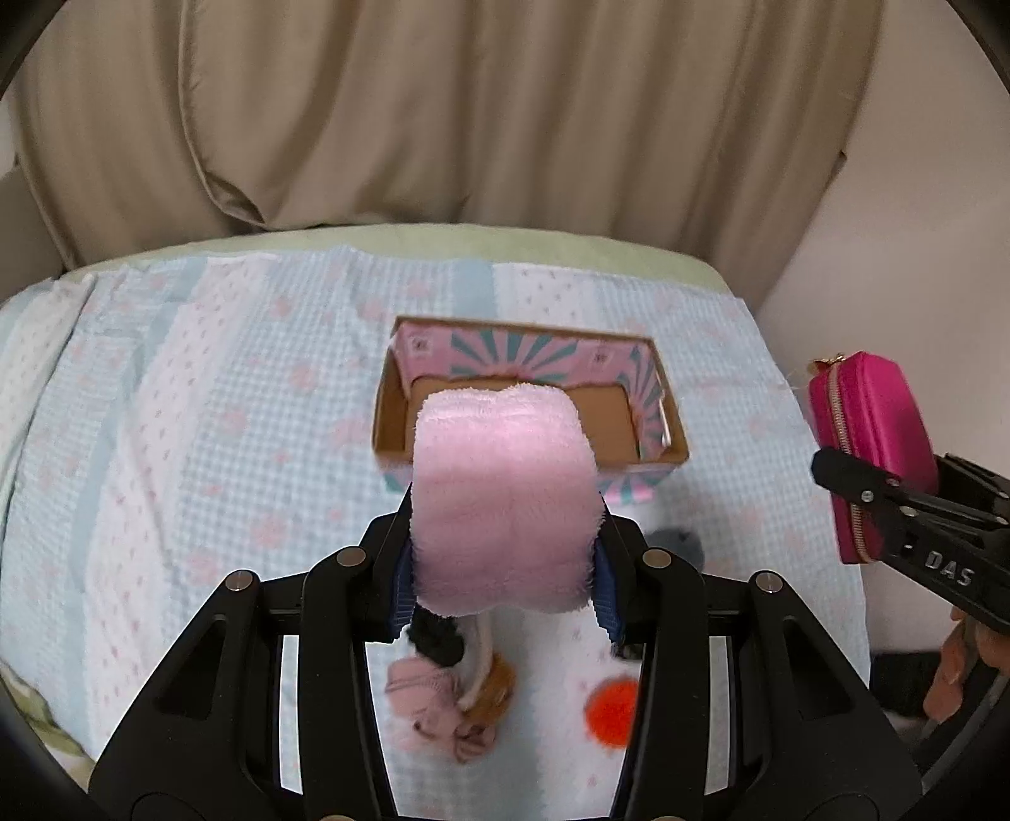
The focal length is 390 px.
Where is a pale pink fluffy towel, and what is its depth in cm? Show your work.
Location: (506, 497)
Edge pixels: (412, 502), (600, 495)
Size in the image = √((600 − 412)² + (502 − 495)²) = 188 px
Physical size ≈ 4.6 cm
Depth = focal length × physical size / size in the image = 390 × 4.6 / 188 = 9.5 cm
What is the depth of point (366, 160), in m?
0.584
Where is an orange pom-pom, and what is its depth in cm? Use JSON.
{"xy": [611, 702], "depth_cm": 29.6}
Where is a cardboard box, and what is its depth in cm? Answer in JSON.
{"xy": [611, 374], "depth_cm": 50.4}
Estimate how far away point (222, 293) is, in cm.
56.9
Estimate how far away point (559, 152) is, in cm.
67.1
